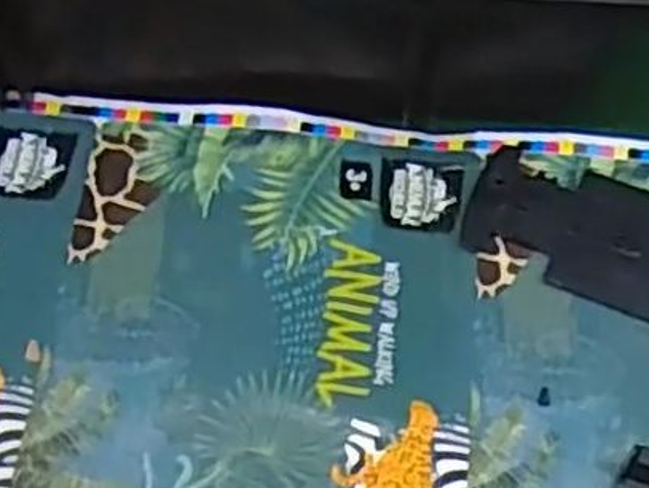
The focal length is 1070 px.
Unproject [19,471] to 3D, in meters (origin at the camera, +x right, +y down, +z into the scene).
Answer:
(-0.094, 0.071, 0.333)

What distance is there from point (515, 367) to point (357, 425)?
0.056 m

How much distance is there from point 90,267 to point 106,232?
14mm

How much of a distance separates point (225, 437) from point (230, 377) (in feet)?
0.067

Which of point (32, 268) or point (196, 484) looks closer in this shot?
point (196, 484)

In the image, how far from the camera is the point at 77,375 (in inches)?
13.69

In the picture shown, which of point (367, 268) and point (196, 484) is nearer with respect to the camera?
point (196, 484)

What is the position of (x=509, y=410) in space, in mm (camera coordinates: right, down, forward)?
(59, 53, 339)

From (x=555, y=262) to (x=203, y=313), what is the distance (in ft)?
0.396

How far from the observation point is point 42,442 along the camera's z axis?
0.337 meters

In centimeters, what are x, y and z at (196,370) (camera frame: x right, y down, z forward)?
(-4.1, 4.1, 34.8)

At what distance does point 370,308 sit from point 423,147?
6.9cm

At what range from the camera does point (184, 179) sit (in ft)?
1.251

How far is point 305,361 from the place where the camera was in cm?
34.6

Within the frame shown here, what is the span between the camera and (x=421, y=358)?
34.8cm

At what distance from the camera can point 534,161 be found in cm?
37.7

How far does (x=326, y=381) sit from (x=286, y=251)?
0.050 meters

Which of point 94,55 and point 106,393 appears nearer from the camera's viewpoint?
point 106,393

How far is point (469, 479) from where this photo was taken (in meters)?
0.328

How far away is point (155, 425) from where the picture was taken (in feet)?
1.110

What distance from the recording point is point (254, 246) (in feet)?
1.204
